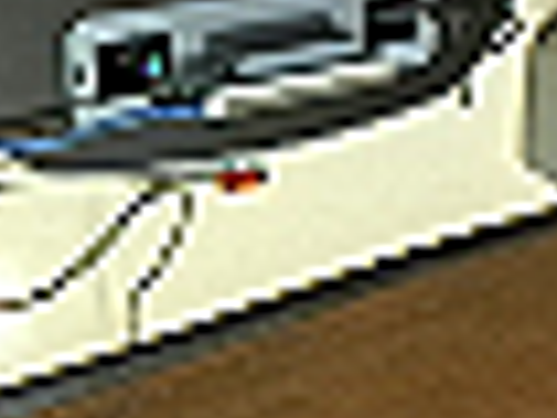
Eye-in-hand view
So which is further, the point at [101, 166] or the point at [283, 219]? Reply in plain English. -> The point at [283, 219] is farther.
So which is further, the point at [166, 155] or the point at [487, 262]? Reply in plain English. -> The point at [487, 262] is farther.
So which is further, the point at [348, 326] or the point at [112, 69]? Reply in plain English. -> The point at [348, 326] is farther.
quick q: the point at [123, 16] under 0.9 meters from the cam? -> yes
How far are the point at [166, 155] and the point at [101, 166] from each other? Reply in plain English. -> Estimated: 0.034 meters.
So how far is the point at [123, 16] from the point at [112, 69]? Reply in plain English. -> Best guess: 0.025 meters.
